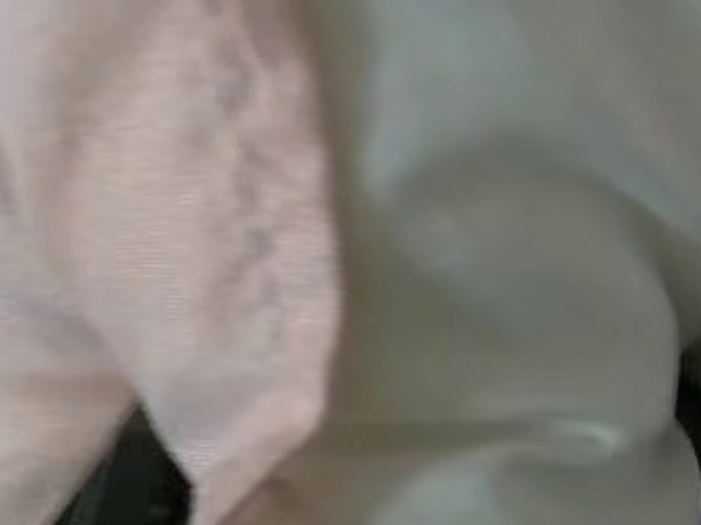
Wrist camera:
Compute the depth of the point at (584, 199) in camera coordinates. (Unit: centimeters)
7.1 cm
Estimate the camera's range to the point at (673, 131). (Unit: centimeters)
7.4 cm
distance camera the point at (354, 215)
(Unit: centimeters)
6.4 cm
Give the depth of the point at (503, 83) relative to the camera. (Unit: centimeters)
6.5 cm
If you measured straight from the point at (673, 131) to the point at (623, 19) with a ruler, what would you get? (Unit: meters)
0.012 m
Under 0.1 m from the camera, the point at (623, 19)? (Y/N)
Y
